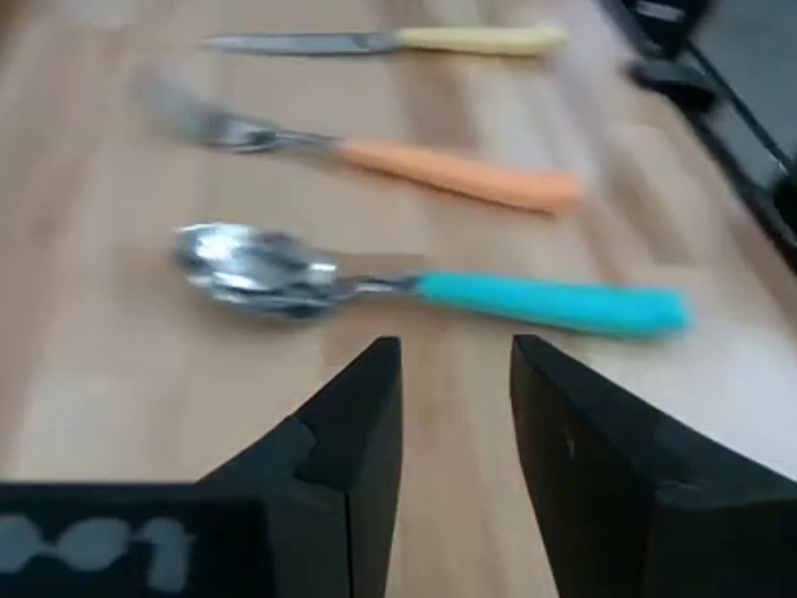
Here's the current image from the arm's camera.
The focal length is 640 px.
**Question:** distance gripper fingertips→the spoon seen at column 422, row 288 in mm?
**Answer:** roughly 129 millimeters

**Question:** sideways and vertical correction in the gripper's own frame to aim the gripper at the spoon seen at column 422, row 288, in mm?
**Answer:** left: 5 millimeters, down: 38 millimeters

